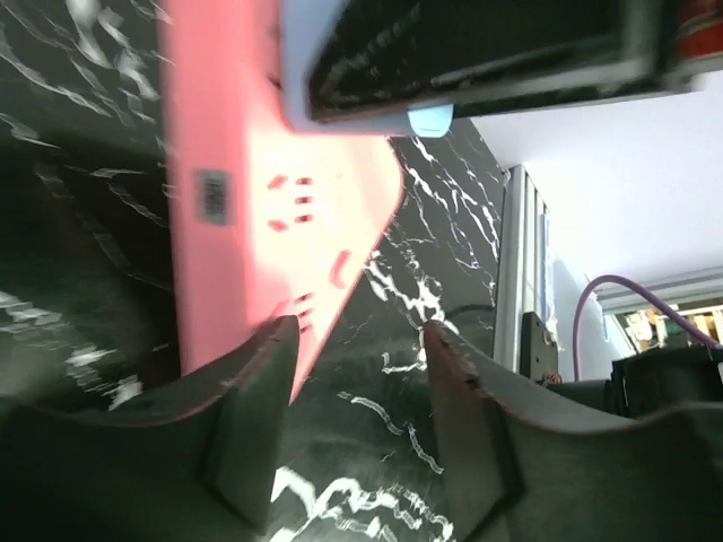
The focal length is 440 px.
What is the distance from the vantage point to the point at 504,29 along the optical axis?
0.081m

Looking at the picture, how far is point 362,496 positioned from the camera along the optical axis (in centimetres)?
21.6

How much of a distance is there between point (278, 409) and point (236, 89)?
0.088 meters

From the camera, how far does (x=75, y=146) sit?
5.97 inches

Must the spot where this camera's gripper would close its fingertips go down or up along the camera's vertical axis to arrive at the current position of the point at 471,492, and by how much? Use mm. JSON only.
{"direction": "down", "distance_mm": 20}

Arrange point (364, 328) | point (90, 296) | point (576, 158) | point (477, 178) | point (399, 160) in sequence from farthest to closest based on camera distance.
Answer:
point (576, 158)
point (477, 178)
point (399, 160)
point (364, 328)
point (90, 296)

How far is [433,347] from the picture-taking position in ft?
0.401

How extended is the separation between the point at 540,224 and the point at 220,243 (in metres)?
0.504

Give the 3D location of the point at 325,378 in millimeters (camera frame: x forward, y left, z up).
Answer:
(216, 18, -51)

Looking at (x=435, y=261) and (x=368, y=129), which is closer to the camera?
(x=368, y=129)

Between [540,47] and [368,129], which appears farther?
[368,129]

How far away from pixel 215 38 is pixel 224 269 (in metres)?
0.064

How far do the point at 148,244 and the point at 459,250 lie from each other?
0.838 feet

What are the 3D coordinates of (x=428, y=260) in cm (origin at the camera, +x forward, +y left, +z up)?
(32.0, -4.7, 1.1)

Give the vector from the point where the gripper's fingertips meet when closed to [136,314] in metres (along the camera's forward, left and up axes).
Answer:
(0.005, 0.078, 0.005)

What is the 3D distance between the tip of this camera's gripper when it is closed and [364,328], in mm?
98

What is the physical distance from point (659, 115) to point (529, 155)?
13.7 centimetres

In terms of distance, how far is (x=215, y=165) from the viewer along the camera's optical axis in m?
0.127

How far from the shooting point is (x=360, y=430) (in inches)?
8.90

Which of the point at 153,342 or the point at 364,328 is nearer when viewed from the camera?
the point at 153,342

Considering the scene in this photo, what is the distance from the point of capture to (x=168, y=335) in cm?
16.2

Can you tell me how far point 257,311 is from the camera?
0.135 metres

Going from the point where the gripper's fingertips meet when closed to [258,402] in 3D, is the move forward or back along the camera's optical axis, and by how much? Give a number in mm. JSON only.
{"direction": "back", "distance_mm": 52}

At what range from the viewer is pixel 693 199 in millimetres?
541

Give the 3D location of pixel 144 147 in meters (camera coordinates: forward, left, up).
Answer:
(0.171, 0.086, 0.050)

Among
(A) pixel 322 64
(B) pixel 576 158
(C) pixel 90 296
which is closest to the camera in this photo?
(A) pixel 322 64
